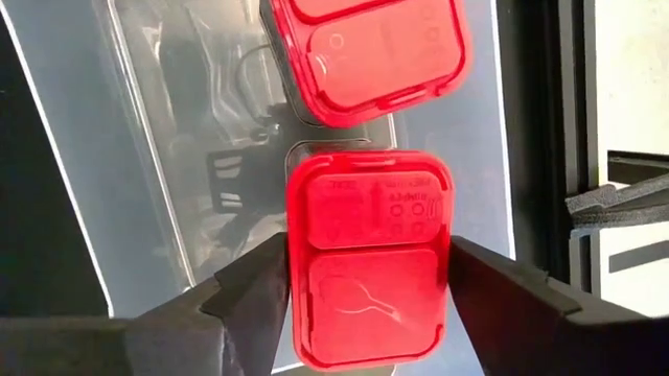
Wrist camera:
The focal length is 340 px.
What two moves in the plane perpendicular to the gripper's axis would put the TCP in line with the red lid at (x=370, y=197)? [cm] A rough figure will do. -> It needs 0 centimetres left and 2 centimetres up.
